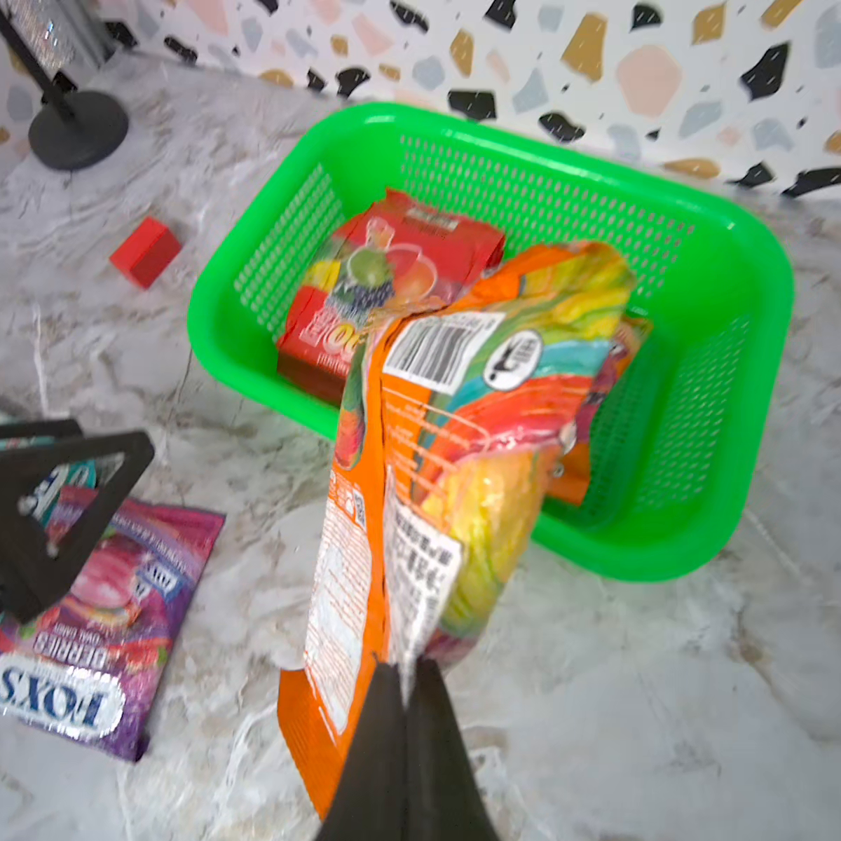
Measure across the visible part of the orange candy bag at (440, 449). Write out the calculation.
True size: about 16.8 cm
Opposite edges: (302, 774), (525, 252)
Apparent size = sqrt((525 - 302)^2 + (774 - 252)^2) = 568 px
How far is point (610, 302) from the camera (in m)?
0.090
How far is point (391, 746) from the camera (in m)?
0.071
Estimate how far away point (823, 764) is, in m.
0.290
